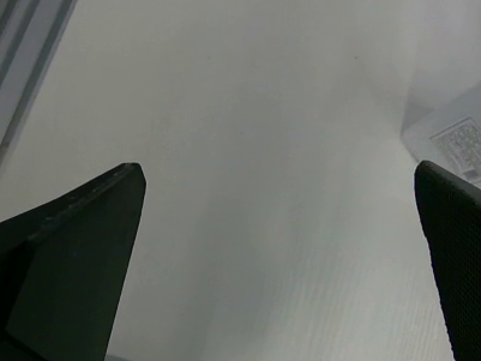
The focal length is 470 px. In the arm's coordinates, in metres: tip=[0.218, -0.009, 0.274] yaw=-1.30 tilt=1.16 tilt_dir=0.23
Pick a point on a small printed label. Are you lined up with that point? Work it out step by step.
Small printed label: pixel (469, 150)
Where the gripper would land if it went straight down: (253, 223)
Error right in the image: about 0.148 m
Error up in the image: about 0.045 m
Image right, in the arm's axes = (cos(yaw), sin(yaw)) = (cos(-1.30), sin(-1.30)) = (0.267, -0.964)
Image up, in the arm's axes = (-sin(yaw), cos(yaw)) = (0.964, 0.267)
Move = error right * image right + error up * image up = 0.148 * (0.267, -0.964) + 0.045 * (0.964, 0.267) = (0.083, -0.131) m
Target = tip + move = (0.218, -0.009) + (0.083, -0.131) = (0.301, -0.140) m
Length of the move = sqrt(0.083^2 + (-0.131)^2) = 0.155 m
Lined up (within 0.02 m)? 0.155 >= 0.02, so no
